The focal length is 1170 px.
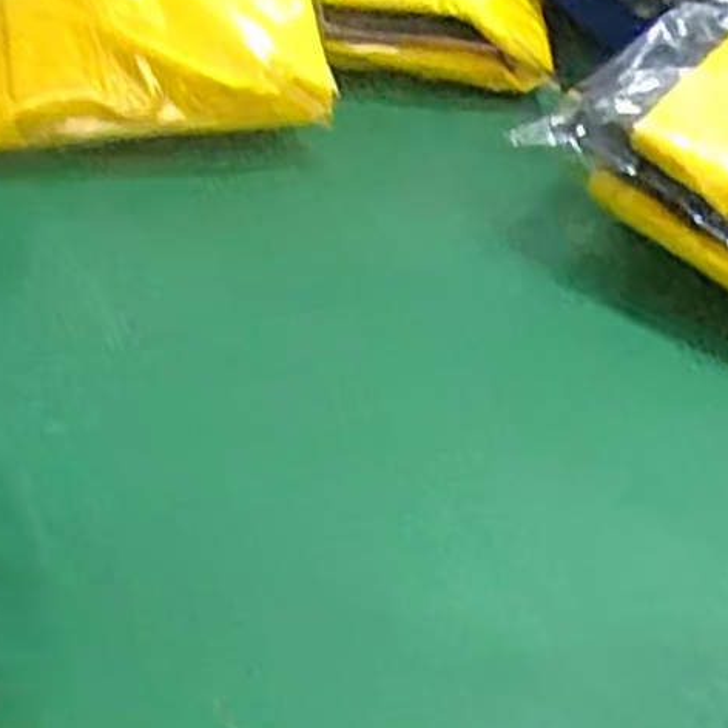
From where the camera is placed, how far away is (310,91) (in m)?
0.69

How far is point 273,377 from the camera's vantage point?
638 millimetres

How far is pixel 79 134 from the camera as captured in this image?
67.8 centimetres

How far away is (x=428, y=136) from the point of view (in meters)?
0.74

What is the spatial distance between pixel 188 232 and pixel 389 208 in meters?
0.12

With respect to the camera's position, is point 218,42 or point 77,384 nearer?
point 77,384

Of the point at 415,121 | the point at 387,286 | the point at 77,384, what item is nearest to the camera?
the point at 77,384

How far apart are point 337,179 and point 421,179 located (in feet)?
0.17

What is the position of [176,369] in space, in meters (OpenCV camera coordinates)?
(-0.099, 0.003, 0.624)

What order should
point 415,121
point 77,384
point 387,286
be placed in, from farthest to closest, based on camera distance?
point 415,121 > point 387,286 > point 77,384

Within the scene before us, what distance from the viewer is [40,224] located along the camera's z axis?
65.8 centimetres

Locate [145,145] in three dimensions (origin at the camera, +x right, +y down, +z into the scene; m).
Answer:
(-0.127, -0.128, 0.686)

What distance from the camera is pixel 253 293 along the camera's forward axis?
2.181 ft

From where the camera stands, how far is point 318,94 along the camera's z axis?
0.69m

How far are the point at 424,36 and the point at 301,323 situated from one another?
0.741ft

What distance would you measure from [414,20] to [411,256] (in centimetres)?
16.6

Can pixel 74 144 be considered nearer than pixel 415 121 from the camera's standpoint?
Yes

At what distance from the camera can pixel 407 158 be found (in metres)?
0.73

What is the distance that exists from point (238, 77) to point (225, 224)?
8.5 cm

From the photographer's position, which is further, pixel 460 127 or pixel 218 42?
pixel 460 127

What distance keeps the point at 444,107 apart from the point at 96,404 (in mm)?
311

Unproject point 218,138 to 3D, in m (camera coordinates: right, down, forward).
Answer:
(-0.087, -0.135, 0.696)

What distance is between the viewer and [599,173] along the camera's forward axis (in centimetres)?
63.5
